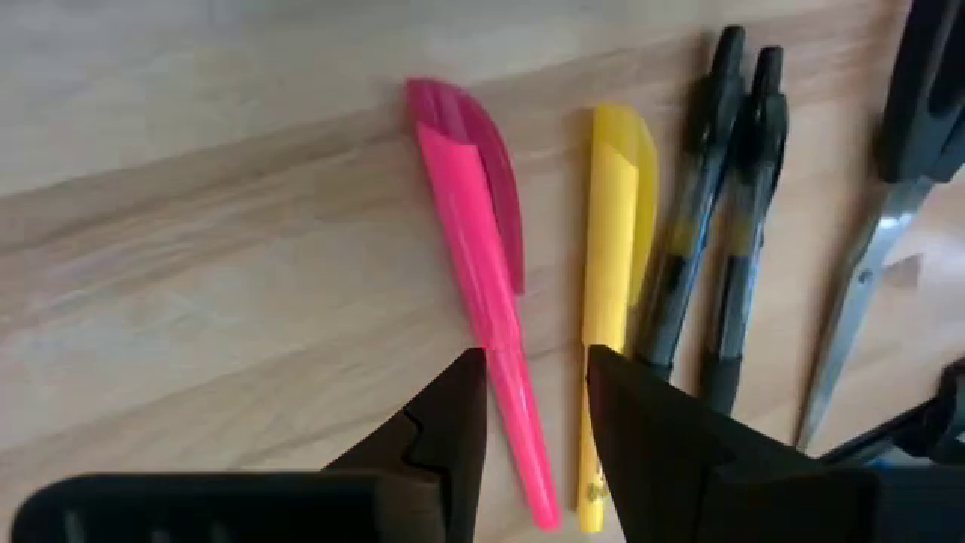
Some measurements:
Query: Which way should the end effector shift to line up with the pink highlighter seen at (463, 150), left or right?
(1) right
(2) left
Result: (2)
